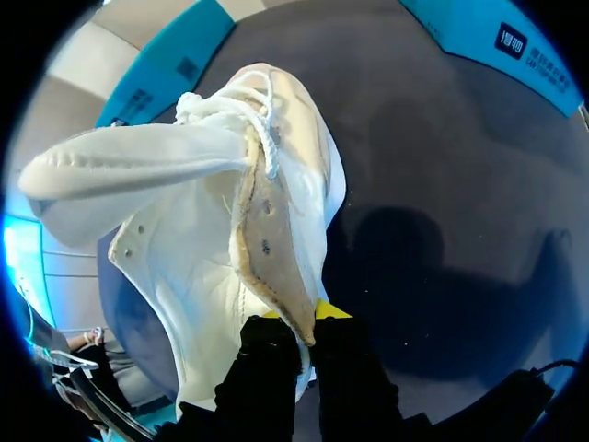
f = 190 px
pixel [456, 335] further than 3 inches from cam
Yes
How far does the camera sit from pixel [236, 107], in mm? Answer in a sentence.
Pixel [236, 107] has a depth from the camera of 83 millimetres.
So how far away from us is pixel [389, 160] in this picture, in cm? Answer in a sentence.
In camera coordinates, pixel [389, 160] has a depth of 14.2 centimetres.
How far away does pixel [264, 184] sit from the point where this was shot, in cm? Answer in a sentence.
The depth of pixel [264, 184] is 7.8 centimetres.
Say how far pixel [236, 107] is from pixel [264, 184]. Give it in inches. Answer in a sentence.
Taking depth into account, pixel [236, 107] and pixel [264, 184] are 1.9 inches apart.
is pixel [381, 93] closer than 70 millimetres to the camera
No
